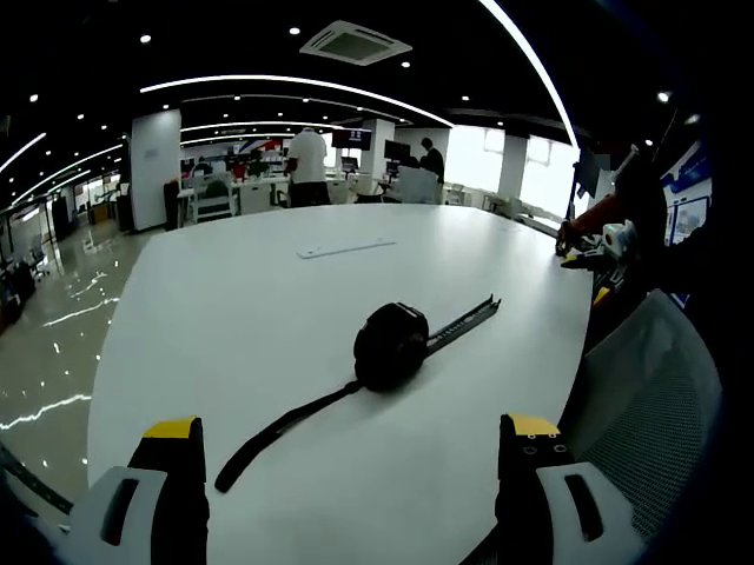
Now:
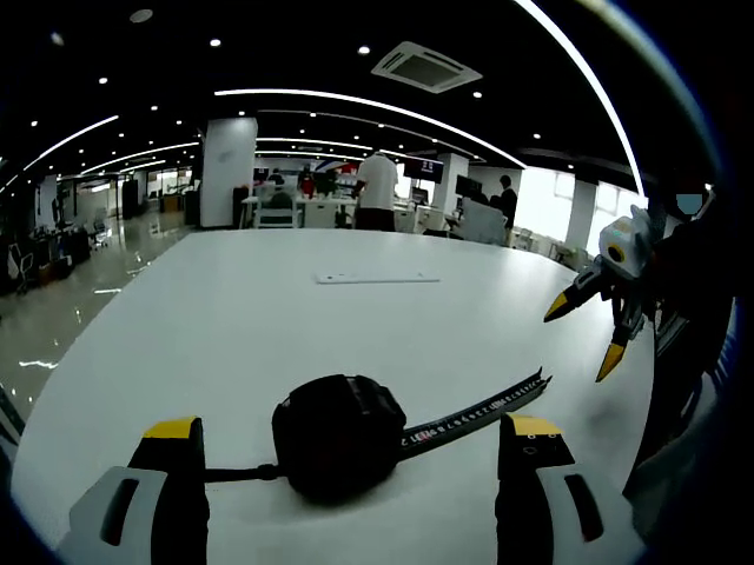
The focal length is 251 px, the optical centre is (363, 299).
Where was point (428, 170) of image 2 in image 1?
[356, 138]
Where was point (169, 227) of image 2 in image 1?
[102, 239]
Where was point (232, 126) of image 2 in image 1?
[156, 121]
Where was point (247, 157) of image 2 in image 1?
[173, 150]
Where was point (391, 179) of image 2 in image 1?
[322, 152]
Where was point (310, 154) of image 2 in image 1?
[233, 137]
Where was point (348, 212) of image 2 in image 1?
[280, 189]
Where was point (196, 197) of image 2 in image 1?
[127, 201]
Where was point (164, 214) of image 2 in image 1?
[96, 227]
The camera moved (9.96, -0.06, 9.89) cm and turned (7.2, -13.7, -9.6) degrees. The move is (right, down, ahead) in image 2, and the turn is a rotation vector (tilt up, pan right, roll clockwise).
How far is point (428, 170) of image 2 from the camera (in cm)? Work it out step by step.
Same point in image 1: (356, 138)
Lens distortion: too large to triangulate
Depth ≈ 368.9 cm
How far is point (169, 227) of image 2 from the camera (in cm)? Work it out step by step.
Same point in image 1: (102, 239)
Lens distortion: too large to triangulate
Depth ≈ 412.3 cm
